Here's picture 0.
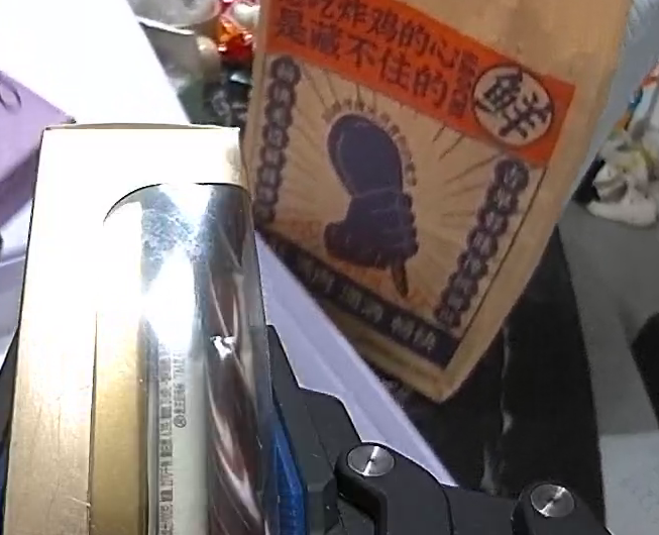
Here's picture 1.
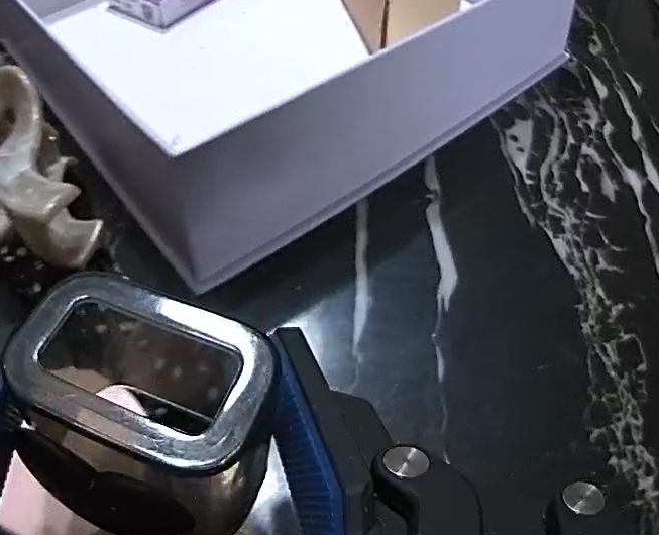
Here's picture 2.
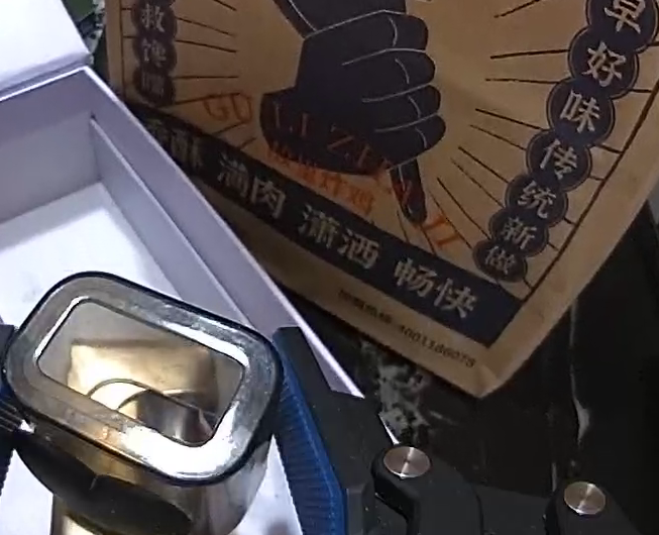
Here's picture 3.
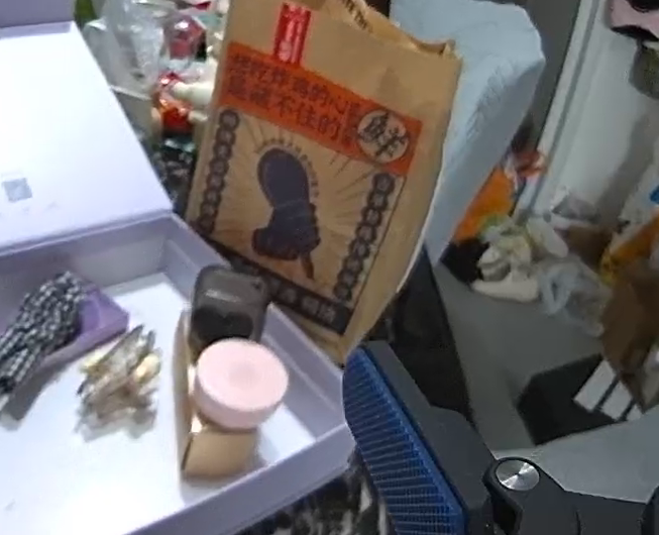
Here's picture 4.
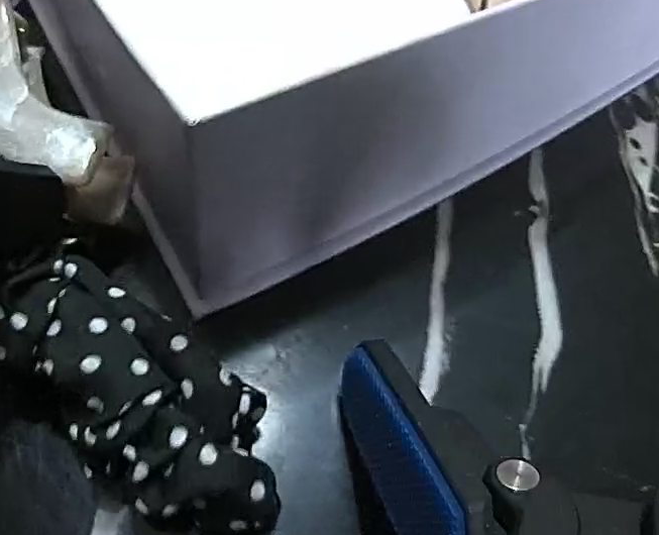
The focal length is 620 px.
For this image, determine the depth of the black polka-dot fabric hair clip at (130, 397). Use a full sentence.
The depth of the black polka-dot fabric hair clip at (130, 397) is 3.9 inches.

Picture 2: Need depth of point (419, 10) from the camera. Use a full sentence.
From where the picture was taken, point (419, 10) is about 4.9 inches away.

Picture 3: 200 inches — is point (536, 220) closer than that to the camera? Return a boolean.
True

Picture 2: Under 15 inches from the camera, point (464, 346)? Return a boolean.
True

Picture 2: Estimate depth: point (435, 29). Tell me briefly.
Point (435, 29) sits 4.9 inches from the camera.

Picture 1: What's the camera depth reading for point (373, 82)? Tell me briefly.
Point (373, 82) lies at roughly 7.6 inches from the camera.

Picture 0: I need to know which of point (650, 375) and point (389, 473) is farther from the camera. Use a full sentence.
Of the pair point (650, 375) and point (389, 473), the one farther out is point (650, 375).

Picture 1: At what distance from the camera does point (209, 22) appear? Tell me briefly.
The z-distance from the camera to point (209, 22) is 11.9 inches.

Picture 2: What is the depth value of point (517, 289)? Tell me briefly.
The depth of point (517, 289) is 6.4 inches.

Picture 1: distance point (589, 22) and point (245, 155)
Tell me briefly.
The distance from point (589, 22) to point (245, 155) is 9.9 inches.

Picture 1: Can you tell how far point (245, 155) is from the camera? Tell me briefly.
Along the camera's viewing axis, point (245, 155) is 6.9 inches out.

